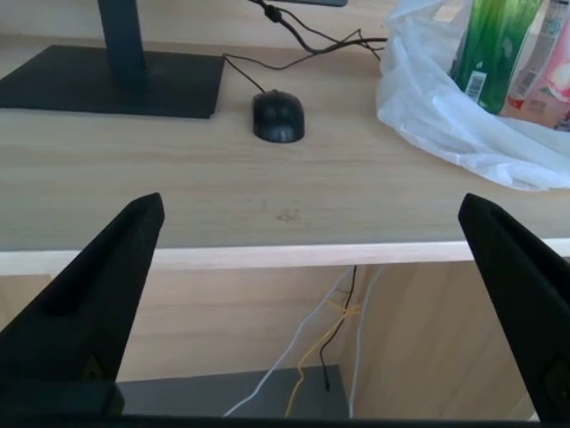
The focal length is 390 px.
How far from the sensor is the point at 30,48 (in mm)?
526

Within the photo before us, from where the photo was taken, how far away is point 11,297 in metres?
0.688

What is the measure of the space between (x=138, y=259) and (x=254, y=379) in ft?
3.676

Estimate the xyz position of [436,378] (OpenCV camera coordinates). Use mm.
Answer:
(266, 289, 670)

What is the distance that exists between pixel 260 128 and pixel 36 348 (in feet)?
1.053

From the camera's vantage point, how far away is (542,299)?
8.8 cm

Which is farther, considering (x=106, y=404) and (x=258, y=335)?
(x=258, y=335)

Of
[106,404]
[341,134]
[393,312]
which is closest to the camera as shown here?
[106,404]

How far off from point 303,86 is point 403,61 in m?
0.145

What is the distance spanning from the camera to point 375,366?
90.7 cm

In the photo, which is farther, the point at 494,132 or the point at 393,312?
the point at 393,312

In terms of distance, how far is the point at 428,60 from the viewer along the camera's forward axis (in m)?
0.398

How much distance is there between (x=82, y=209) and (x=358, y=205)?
19.4 centimetres

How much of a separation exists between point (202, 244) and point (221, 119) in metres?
0.199

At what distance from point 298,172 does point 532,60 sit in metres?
0.309

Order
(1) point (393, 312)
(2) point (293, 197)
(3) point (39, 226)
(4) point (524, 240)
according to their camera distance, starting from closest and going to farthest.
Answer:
1. (4) point (524, 240)
2. (3) point (39, 226)
3. (2) point (293, 197)
4. (1) point (393, 312)

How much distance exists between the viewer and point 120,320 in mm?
96

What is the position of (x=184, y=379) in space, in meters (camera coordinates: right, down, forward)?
(-0.289, 0.481, 1.108)

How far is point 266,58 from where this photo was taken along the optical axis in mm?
591

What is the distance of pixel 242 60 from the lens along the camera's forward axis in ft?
1.878

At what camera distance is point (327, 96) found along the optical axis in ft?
1.575

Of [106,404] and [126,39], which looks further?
[126,39]

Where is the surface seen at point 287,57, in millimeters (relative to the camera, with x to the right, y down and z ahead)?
(5, -242, 607)
